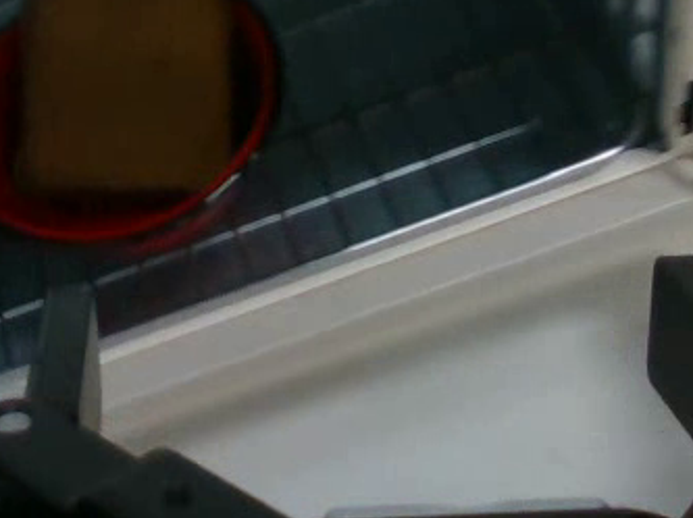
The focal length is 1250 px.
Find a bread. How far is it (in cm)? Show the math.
Location: (125, 19)
Opposite edges: (23, 53), (229, 53)
Size in pixels = 229 − 23 = 206 px
True size ≈ 10.1 cm
Depth = focal length × true size ÷ size in pixels = 1250 × 10.1 ÷ 206 = 61.3 cm
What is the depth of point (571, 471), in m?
0.512
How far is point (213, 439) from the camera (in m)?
0.559
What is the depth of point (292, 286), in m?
0.551
